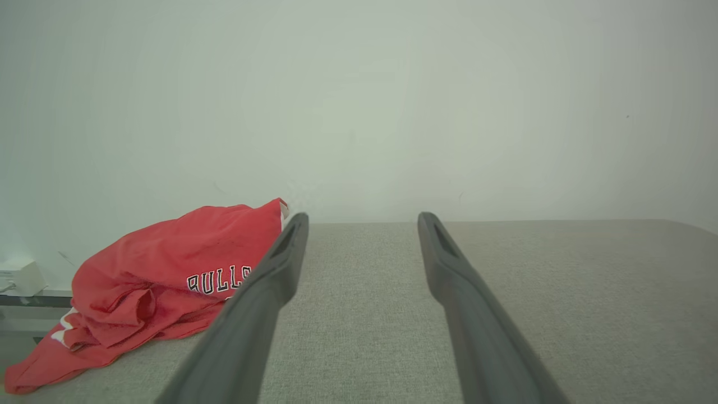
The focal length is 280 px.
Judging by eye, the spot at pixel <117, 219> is 64 centimeters from the camera.
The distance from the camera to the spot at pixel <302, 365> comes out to 24 centimeters.
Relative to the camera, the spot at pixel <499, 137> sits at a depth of 61 centimeters.
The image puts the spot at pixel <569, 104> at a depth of 59 centimeters.
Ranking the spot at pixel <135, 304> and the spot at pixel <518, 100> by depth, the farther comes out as the spot at pixel <518, 100>.
